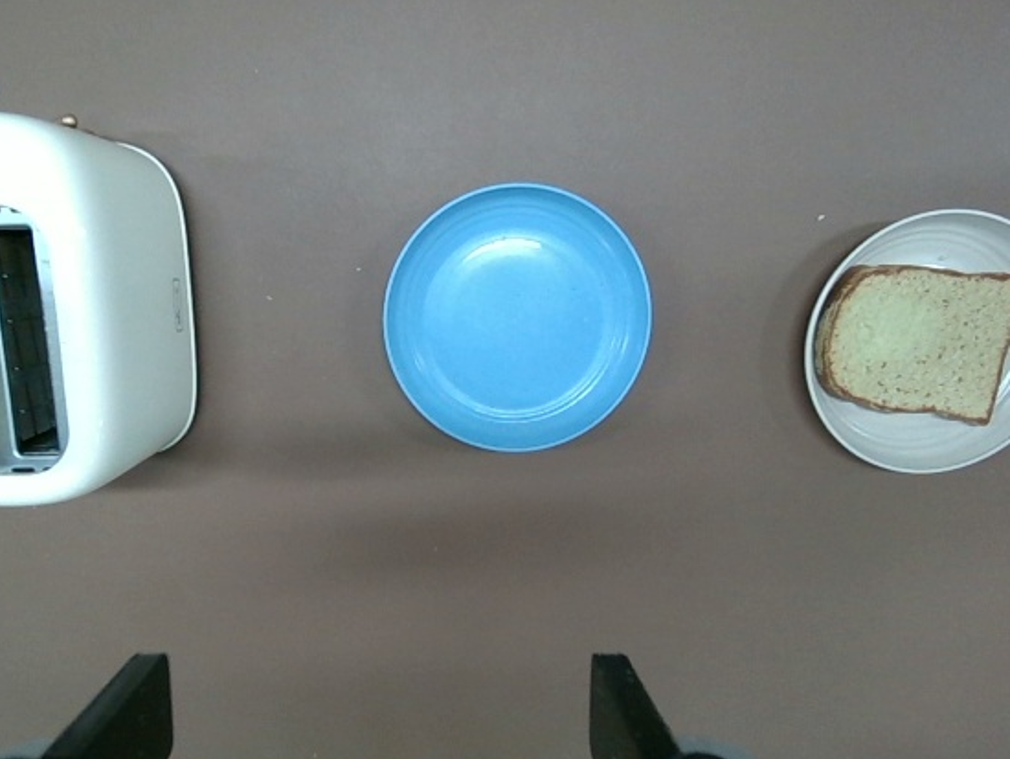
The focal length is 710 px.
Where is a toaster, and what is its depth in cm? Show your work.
Location: (61, 217)
Endpoints: (11, 114), (49, 502)
Size in the image = √((49 − 11)² + (502 − 114)²) = 390 px
Real size ≈ 21.7 cm
Distance = focal length × real size ÷ size in the image = 710 × 21.7 ÷ 390 = 39.5 cm
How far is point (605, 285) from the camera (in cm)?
53.8
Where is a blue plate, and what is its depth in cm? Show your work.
Location: (518, 294)
Endpoints: (517, 184), (517, 451)
Size in the image = 451 − 184 = 267 px
Real size ≈ 19.9 cm
Distance = focal length × real size ÷ size in the image = 710 × 19.9 ÷ 267 = 52.9 cm
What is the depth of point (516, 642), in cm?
60.4
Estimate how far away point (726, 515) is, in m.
0.581
